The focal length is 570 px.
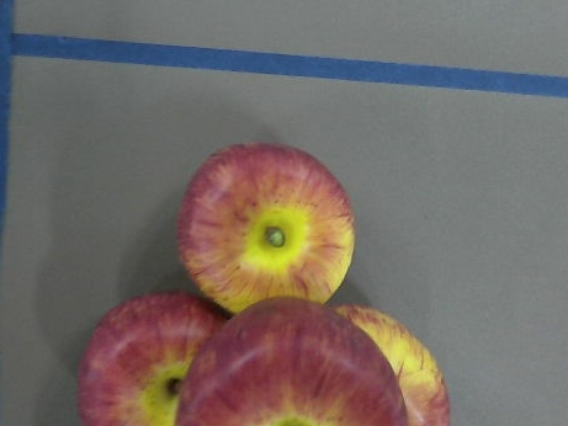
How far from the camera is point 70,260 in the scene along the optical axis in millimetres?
255

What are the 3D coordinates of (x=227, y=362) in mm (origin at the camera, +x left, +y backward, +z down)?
(17, -168, 44)

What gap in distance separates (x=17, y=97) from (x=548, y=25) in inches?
9.82

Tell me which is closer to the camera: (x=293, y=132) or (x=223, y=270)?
(x=223, y=270)

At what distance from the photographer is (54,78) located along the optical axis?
247mm

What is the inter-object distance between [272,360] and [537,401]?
187 millimetres

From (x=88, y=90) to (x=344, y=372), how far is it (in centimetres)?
16.7

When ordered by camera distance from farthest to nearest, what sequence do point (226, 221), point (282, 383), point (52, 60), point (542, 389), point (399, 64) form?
point (542, 389)
point (399, 64)
point (52, 60)
point (226, 221)
point (282, 383)

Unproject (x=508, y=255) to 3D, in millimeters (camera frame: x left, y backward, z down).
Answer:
(-107, -285, 20)

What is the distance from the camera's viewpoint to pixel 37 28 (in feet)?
0.802

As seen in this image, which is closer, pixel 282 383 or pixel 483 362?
pixel 282 383

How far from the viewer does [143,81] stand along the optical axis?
9.95 inches

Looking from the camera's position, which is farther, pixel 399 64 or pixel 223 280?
pixel 399 64

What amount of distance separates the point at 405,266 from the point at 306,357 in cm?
12.4

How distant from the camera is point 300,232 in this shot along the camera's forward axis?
21.2 centimetres

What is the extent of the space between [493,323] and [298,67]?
0.154 metres

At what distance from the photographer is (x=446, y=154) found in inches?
10.86

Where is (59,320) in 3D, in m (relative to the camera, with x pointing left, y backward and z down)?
(0.102, -0.257, 0.049)

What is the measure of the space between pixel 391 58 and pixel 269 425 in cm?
17.6

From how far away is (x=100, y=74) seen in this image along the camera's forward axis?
0.250 meters

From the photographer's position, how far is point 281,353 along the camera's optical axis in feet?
0.545

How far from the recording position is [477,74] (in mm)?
274

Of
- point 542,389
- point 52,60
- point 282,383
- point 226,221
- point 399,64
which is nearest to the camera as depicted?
point 282,383
